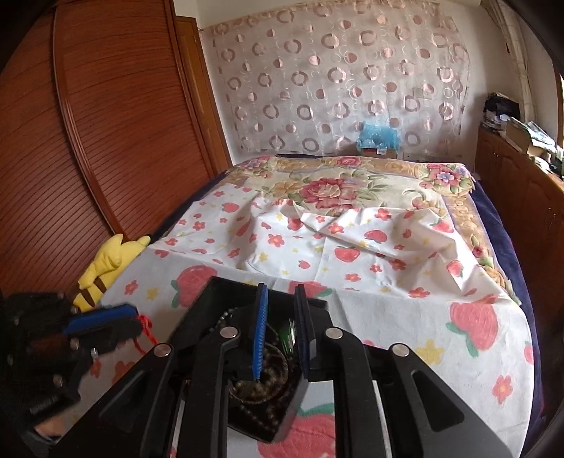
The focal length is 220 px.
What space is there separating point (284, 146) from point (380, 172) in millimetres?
1188

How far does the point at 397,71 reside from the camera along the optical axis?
1141mm

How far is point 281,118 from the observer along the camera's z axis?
177.1 centimetres

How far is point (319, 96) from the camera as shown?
1.529m

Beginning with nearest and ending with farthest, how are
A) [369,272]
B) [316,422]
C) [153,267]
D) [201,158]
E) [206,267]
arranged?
[316,422] → [206,267] → [153,267] → [369,272] → [201,158]

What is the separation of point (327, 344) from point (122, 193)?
38.31 inches

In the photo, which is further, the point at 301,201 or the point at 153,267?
the point at 301,201

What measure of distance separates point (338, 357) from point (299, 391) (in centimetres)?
9.1

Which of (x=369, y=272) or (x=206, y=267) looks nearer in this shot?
(x=206, y=267)

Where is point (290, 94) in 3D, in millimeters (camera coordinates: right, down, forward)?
(83, -1240, 1587)

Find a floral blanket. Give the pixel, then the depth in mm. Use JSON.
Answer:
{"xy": [327, 186], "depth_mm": 998}

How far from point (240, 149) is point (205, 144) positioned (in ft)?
3.334

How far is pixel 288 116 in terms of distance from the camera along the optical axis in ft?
5.700

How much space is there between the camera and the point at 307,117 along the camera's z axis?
5.542 feet

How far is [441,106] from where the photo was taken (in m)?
1.136

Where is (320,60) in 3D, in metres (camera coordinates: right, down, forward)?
(0.322, -1.433, 1.298)

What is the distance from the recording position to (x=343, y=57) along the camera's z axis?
1.227 m

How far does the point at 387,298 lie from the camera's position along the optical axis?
219 millimetres
